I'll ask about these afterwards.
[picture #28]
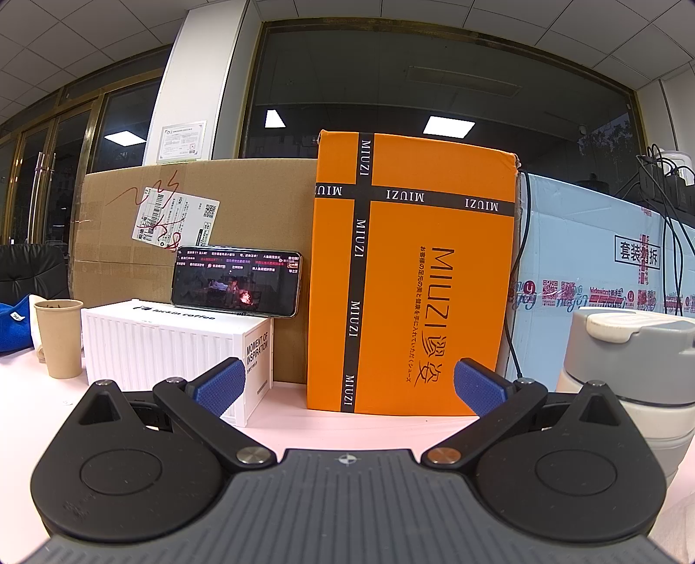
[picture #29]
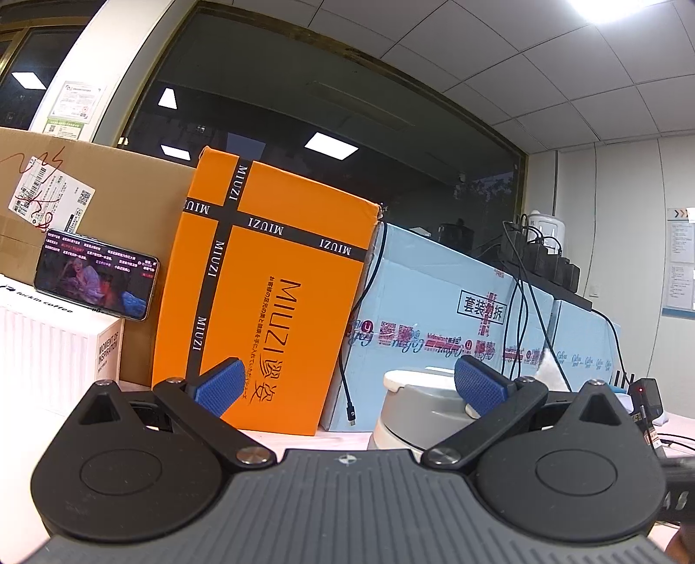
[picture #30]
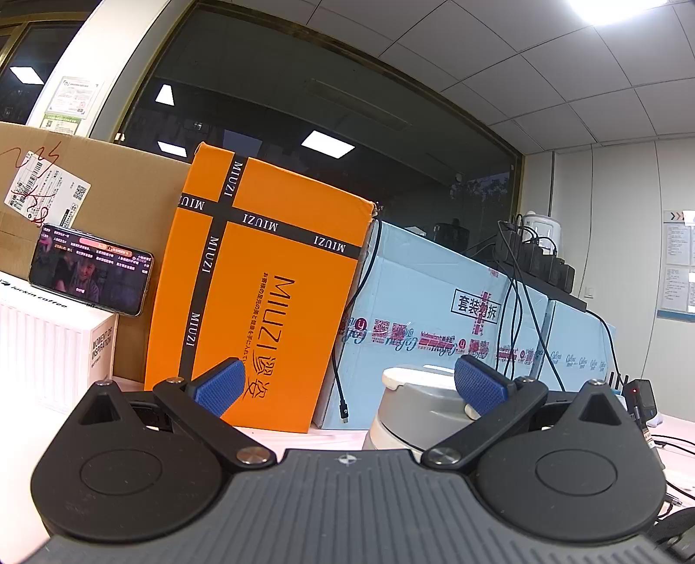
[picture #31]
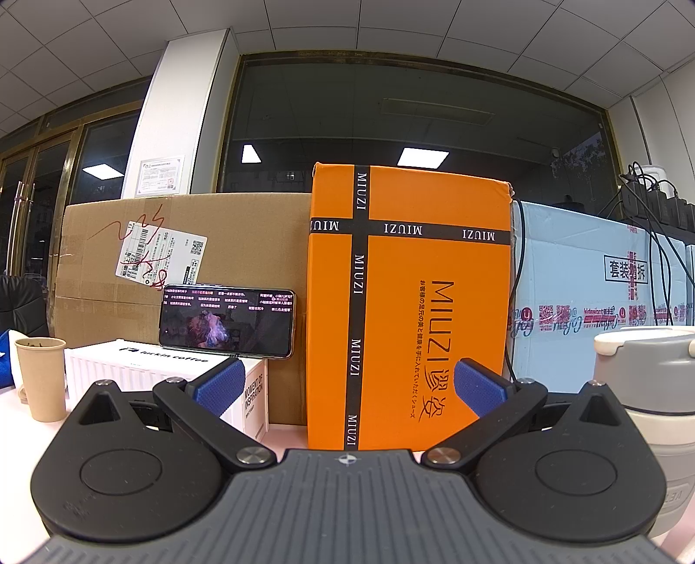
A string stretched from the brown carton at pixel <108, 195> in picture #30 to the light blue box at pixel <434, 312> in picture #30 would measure 0.471 m.
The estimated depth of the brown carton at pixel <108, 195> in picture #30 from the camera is 0.304 m.
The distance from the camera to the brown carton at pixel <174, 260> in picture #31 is 0.366 m.
